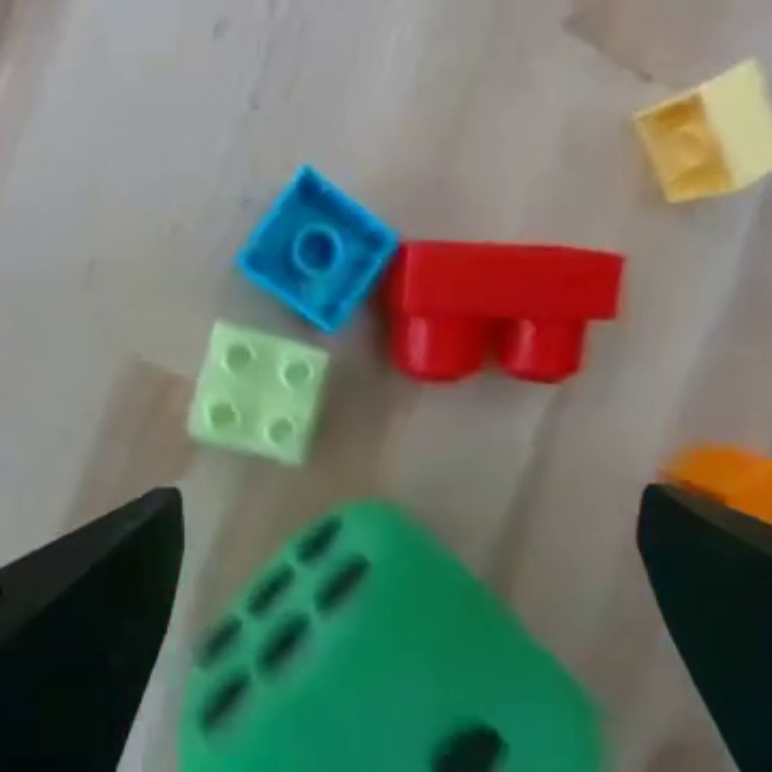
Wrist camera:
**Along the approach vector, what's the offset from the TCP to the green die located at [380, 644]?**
About 0.022 m, forward only.

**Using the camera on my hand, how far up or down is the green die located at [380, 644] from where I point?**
Just 0.044 m down.

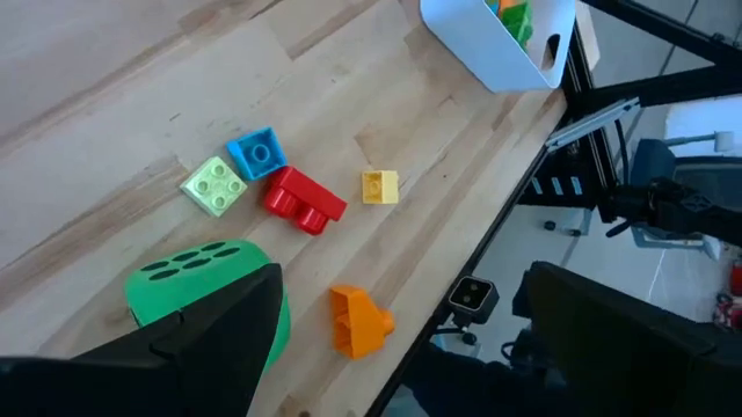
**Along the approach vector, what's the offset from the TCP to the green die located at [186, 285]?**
About 0.088 m, forward only.

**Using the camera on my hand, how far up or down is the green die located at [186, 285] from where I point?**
Just 0.056 m down.

